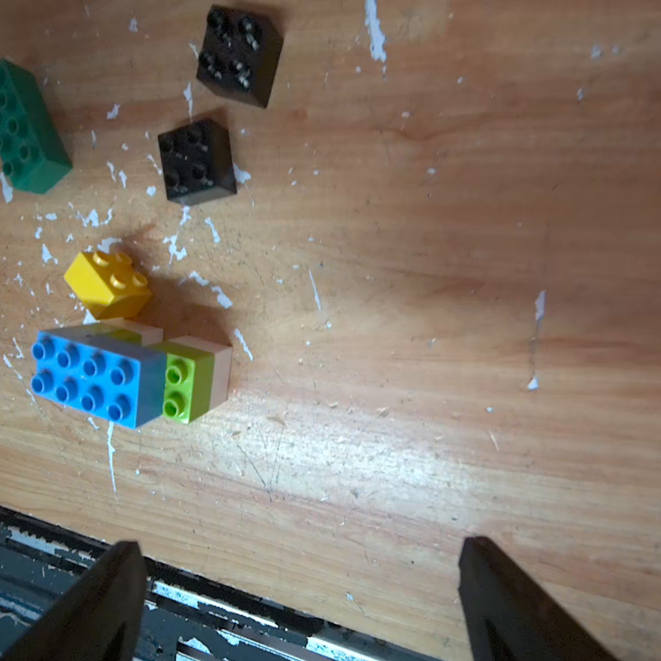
Q1. Does the gripper move away from the dark green plastic brick at (x=6, y=95) when it travels right? (Y/N)
A1. Y

Q2. The yellow brick at (x=106, y=283) stays put; if you carried the dark green plastic brick at (x=6, y=95) there, would you move it right or left across the image?
A2. right

Q3. Vertical direction only, in the image: which way is the dark green plastic brick at (x=6, y=95) from the yellow brick at (x=106, y=283), up or down?
A3. up

